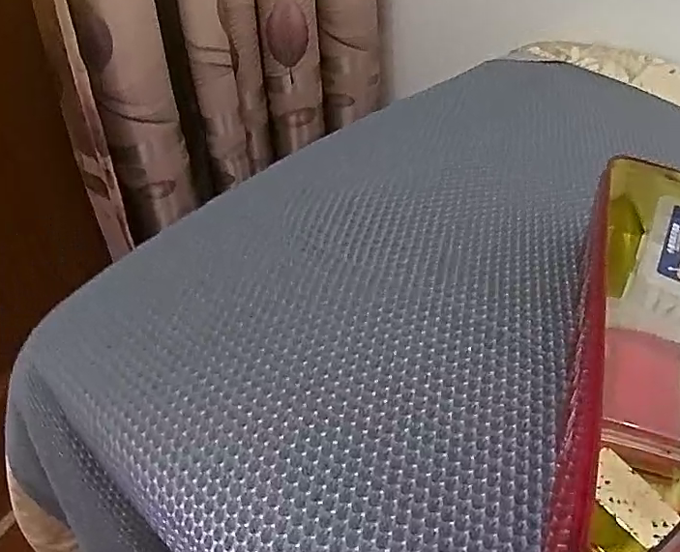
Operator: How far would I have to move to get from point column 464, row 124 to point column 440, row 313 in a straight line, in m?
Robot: 0.207m
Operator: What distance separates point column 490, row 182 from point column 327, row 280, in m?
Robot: 0.132m
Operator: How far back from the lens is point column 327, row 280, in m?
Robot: 0.293m
